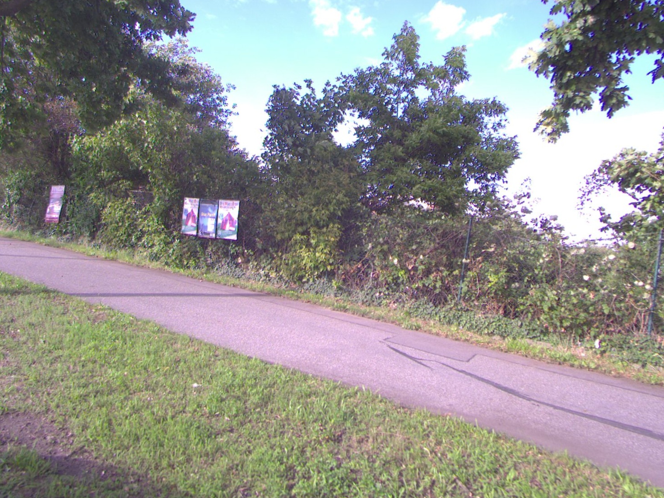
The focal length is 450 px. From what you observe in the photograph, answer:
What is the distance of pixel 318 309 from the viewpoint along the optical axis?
26.2 feet

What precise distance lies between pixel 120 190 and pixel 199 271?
163 inches

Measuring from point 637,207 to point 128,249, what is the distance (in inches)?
474

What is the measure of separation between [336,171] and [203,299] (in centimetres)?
341

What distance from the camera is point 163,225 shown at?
11357mm

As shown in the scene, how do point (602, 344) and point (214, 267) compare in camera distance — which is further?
point (214, 267)

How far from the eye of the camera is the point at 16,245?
504 inches

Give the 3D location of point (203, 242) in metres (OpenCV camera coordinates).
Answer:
(-3.13, -0.15, 10.93)

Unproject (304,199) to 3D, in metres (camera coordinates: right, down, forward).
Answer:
(-0.60, -1.04, 9.81)

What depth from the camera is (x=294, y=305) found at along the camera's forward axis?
8019 millimetres

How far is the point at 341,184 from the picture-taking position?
8833mm

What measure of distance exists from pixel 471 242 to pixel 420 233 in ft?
3.34

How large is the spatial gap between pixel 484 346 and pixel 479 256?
1.80 meters

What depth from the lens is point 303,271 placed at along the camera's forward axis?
9055mm

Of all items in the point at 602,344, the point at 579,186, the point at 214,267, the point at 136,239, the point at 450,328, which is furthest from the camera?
the point at 136,239

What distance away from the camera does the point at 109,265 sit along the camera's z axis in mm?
10803

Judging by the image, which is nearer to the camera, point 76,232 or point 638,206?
point 638,206

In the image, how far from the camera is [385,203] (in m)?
9.08

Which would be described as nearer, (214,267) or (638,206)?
(638,206)

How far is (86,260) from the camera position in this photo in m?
11.2

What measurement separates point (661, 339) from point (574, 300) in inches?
44.4

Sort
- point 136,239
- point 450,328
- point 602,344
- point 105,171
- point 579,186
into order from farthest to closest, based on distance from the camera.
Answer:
point 105,171 → point 136,239 → point 579,186 → point 450,328 → point 602,344

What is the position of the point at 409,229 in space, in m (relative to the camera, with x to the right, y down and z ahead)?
(1.49, -0.37, 8.52)
